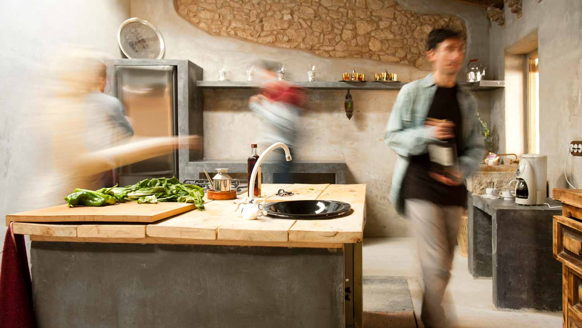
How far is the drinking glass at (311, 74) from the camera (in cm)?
546.5
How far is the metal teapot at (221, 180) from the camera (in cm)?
250.6
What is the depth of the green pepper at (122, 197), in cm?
218.4
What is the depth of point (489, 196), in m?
3.623
